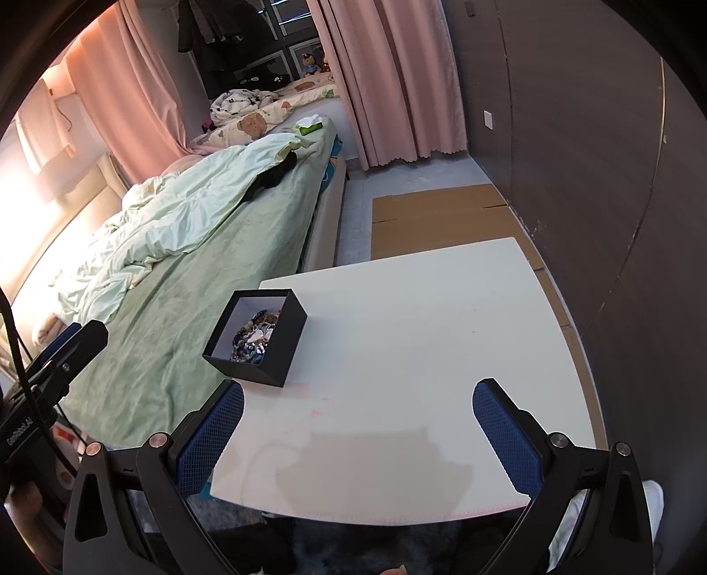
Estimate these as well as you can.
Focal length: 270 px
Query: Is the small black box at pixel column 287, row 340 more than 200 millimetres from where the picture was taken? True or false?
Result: True
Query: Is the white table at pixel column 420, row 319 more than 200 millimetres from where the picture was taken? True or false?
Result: True
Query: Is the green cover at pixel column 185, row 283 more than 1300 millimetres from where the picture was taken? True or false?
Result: False
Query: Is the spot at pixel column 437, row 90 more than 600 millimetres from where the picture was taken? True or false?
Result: True
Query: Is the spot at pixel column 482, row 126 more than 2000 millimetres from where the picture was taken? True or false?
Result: False
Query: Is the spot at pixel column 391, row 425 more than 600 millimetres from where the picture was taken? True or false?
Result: False
